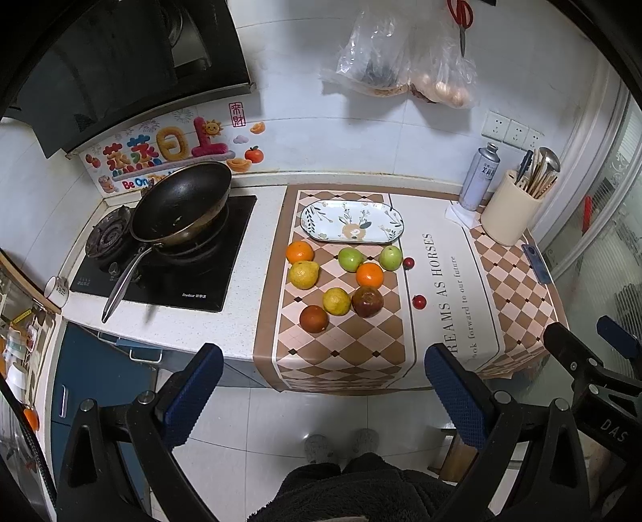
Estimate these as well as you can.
**Question:** Numbering them 1 and 2 from the right in this photo, which gets number 1, the yellow fruit located at <304, 272> or the dark red fruit located at <420, 301>?
Options: the dark red fruit | the yellow fruit
**Answer:** the dark red fruit

**Question:** Splitting the image down the middle and listing items per half, on which half's list, right or left, does the dark red fruit located at <420, 301> appear?
Options: right | left
**Answer:** right

